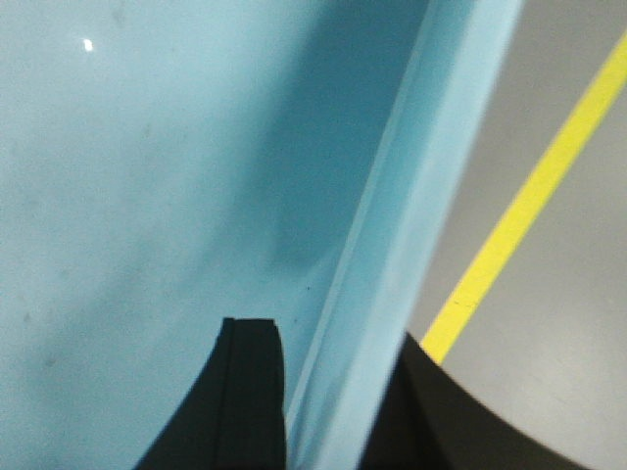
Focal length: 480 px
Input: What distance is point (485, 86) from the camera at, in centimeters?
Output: About 9.3 cm from the camera.
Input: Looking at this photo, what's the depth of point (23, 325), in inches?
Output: The depth is 6.7 in.
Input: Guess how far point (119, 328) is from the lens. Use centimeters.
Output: Its depth is about 16.3 cm.
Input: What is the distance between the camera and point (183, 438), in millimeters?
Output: Roughly 73 mm from the viewpoint.
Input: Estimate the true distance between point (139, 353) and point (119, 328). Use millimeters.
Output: Straight line: 13 mm.
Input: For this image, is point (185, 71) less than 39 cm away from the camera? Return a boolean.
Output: True
